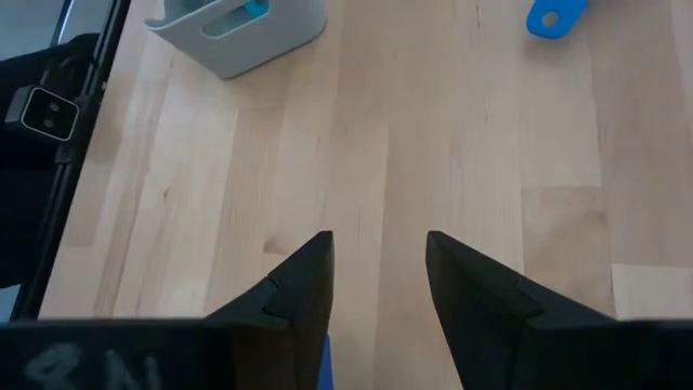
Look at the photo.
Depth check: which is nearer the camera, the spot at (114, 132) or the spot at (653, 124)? spot at (653, 124)
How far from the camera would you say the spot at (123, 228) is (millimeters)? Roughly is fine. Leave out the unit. 329
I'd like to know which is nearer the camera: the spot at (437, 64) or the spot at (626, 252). spot at (626, 252)
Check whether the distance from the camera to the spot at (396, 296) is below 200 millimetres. nope
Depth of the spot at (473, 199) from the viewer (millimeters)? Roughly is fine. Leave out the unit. 244
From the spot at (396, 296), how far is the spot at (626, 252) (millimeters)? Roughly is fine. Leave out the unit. 141
